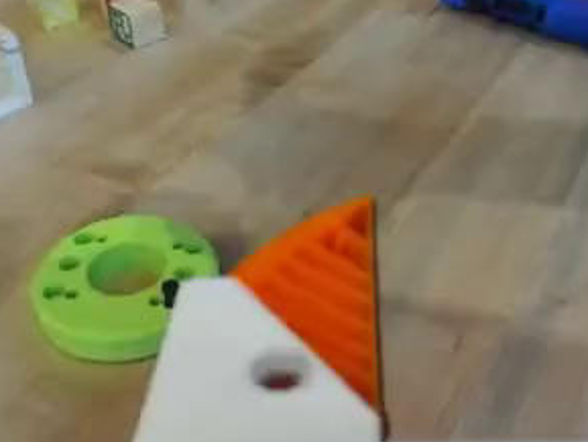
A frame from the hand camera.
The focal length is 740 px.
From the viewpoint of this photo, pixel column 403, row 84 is 22 inches away.
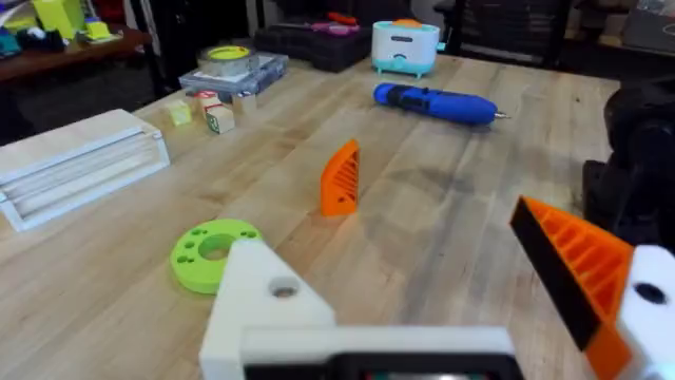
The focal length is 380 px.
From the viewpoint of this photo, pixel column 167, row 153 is 22 inches away.
